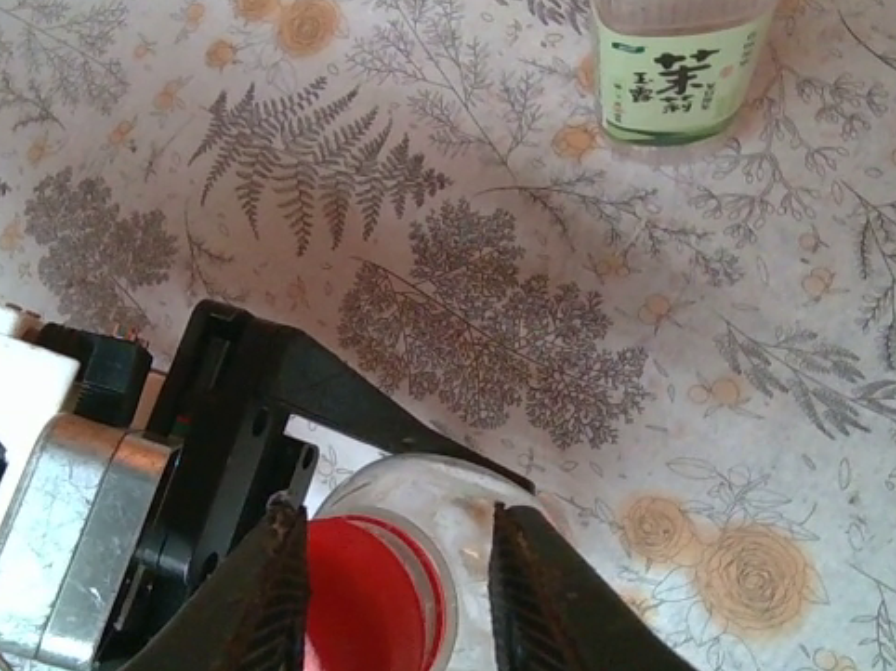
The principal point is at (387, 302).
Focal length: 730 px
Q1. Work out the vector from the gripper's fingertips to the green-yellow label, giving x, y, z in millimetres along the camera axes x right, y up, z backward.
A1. (104, 112, -176)

